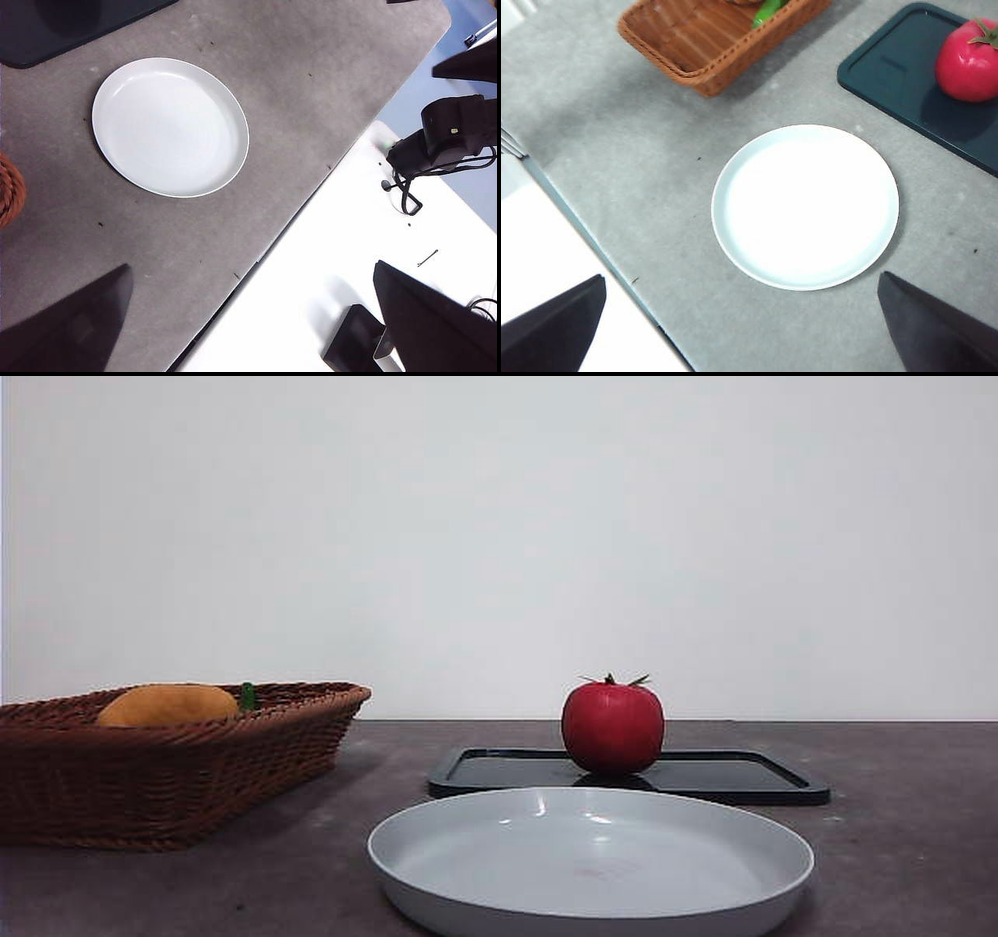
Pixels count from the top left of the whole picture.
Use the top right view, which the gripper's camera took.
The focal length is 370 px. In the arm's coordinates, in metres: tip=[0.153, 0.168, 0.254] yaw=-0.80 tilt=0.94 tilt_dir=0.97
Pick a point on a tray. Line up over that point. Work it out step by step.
Tray: pixel (900, 73)
Where the gripper would land: (810, 369)
Error right in the image ≈ 0.131 m
Error up in the image ≈ 0.312 m
Image right, in the arm's axes = (cos(yaw), sin(yaw)) = (cos(-0.80), sin(-0.80)) = (0.697, -0.717)
Image up, in the arm's axes = (-sin(yaw), cos(yaw)) = (0.717, 0.697)
Move = error right × image right + error up × image up = 0.131 × (0.697, -0.717) + 0.312 × (0.717, 0.697) = (0.315, 0.124) m
Goal = tip + move = (0.153, 0.168) + (0.315, 0.124) = (0.468, 0.292) m
Distance to move = √(0.315² + 0.124²) = 0.339 m
Lined up before moving (within 0.02 m)? 0.339 ≥ 0.02, so no
